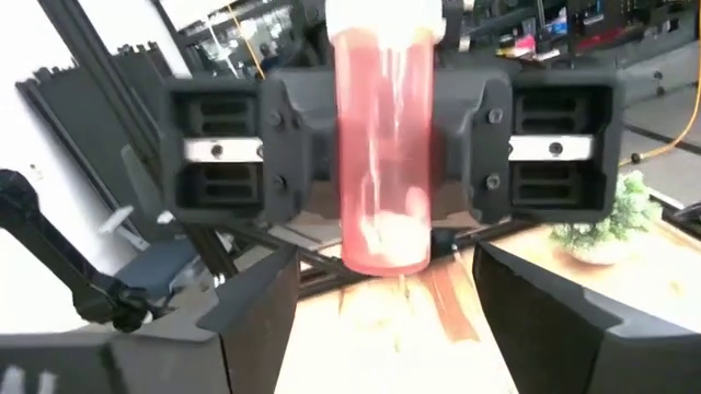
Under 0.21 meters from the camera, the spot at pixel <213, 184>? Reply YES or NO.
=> YES.
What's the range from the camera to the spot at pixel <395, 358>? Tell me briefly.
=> Somewhere near 0.49 meters.
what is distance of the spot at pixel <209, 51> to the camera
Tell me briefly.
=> It's roughly 3.39 meters from the lens.
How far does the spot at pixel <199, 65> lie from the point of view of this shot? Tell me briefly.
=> Around 3.41 meters.
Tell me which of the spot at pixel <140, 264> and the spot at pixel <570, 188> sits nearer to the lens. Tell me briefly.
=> Pretty sure it's the spot at pixel <570, 188>.
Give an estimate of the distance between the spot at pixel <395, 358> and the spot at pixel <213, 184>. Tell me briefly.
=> I'd say 0.42 meters.
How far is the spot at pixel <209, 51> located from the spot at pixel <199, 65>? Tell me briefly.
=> Around 0.16 meters.
